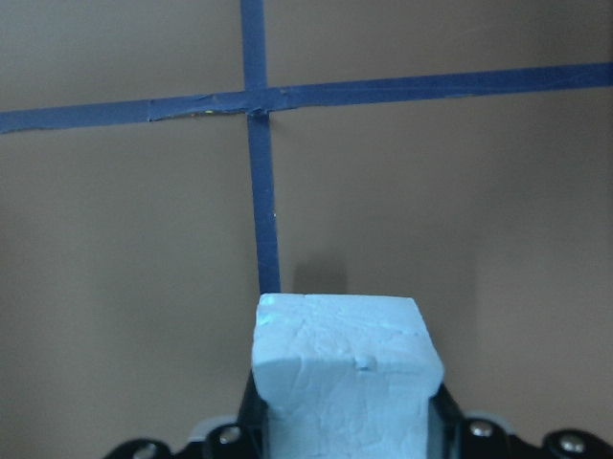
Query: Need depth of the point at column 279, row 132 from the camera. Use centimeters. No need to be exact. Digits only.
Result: 20
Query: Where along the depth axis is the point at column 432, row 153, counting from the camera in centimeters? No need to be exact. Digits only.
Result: 20
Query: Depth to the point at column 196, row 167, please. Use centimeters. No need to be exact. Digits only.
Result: 20
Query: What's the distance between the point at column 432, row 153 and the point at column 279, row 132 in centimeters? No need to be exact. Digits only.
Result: 7
